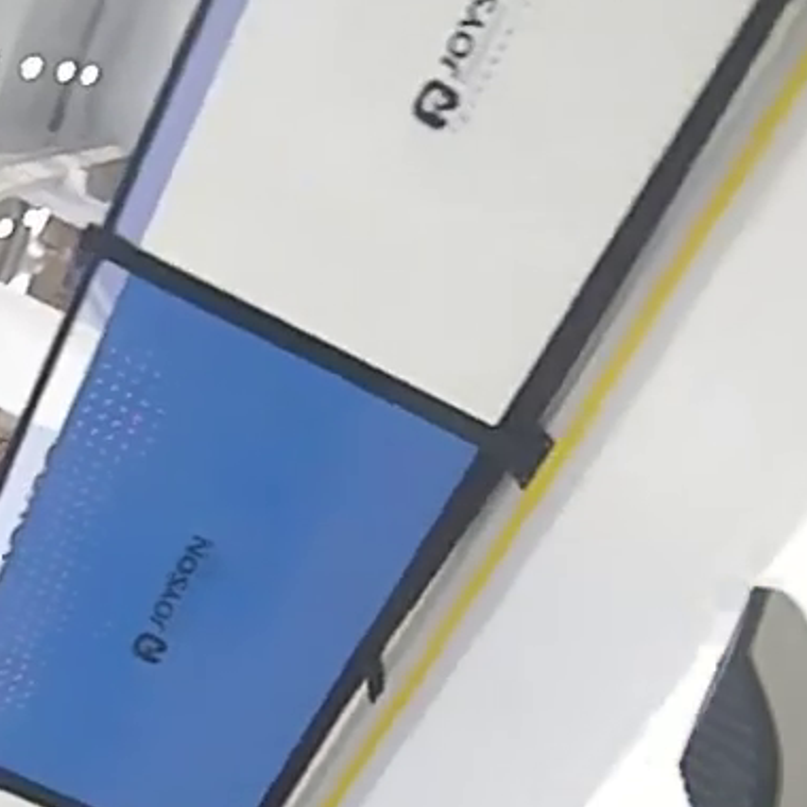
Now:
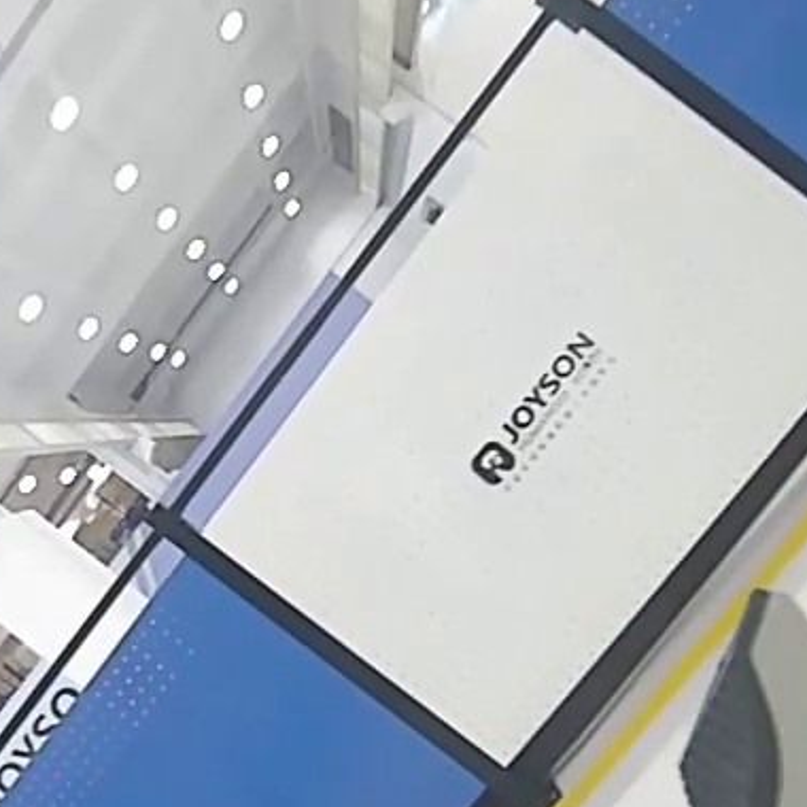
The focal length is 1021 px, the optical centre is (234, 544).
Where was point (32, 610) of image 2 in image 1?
[3, 374]
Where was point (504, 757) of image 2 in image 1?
[492, 416]
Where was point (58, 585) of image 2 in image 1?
[23, 343]
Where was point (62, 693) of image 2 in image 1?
[47, 447]
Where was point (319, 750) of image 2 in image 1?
[308, 445]
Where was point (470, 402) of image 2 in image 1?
[402, 41]
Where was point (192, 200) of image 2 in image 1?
out of view
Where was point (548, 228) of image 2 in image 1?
out of view
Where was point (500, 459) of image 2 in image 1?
[442, 99]
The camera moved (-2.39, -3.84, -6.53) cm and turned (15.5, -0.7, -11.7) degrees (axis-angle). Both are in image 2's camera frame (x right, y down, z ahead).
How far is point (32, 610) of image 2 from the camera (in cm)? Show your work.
Same point in image 1: (3, 374)
Lens distortion: small
Without the rotation = (3, 374) rotated by (-15.5, 0.7, 11.7) degrees = (30, 609)
Parallax in x = 30 - 32 = -2 px, too small to triangulate
Depth ~ 1219.1 cm
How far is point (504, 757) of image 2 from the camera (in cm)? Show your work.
Same point in image 1: (492, 416)
Lens distortion: small
Without the rotation = (492, 416) rotated by (-15.5, 0.7, 11.7) degrees = (500, 749)
Parallax in y = 749 - 757 = -8 px, too small to triangulate
Depth ~ 240.1 cm
